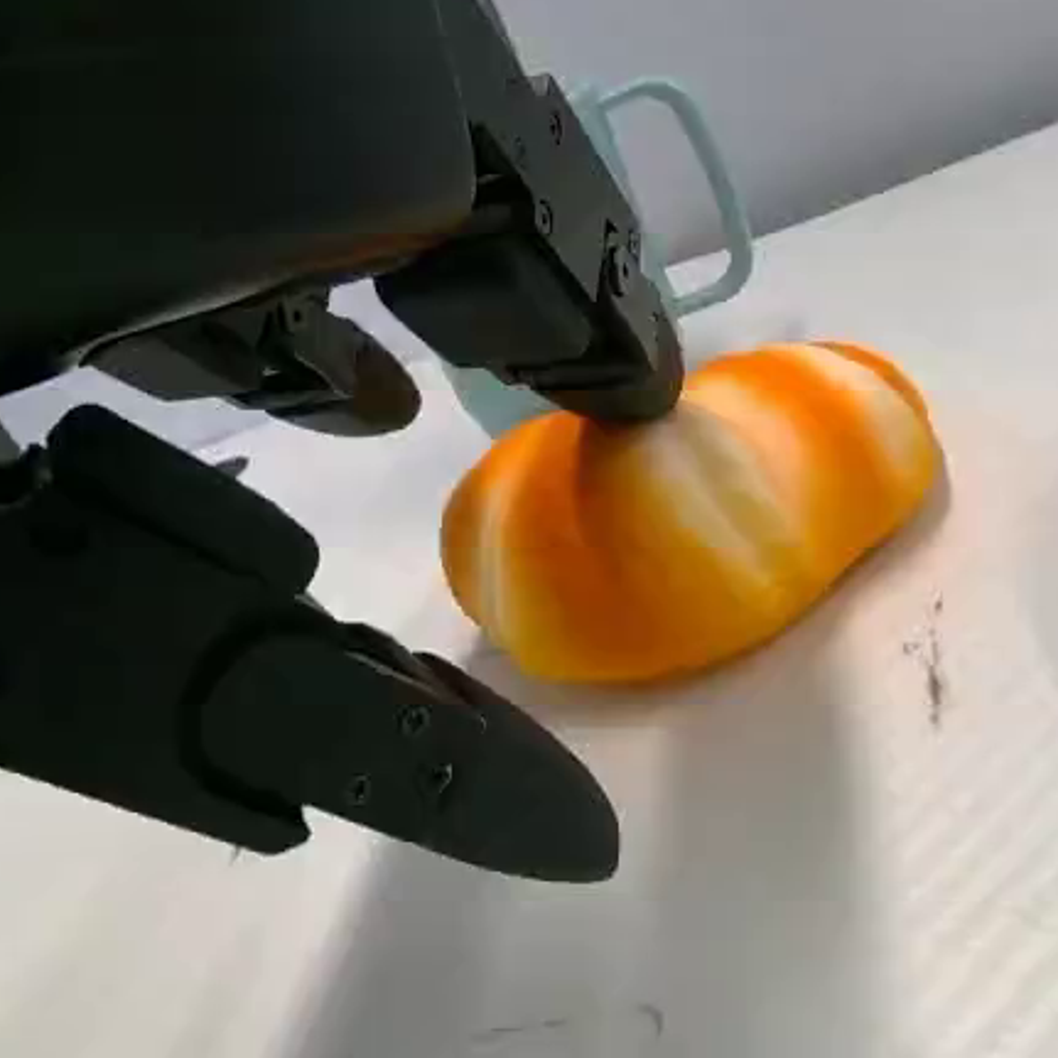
In this image, is the bread located at x=705, y=524 narrower than 20 millimetres?
No.

From the image, estimate how long the bread located at x=705, y=524 really is.
About 100 millimetres.

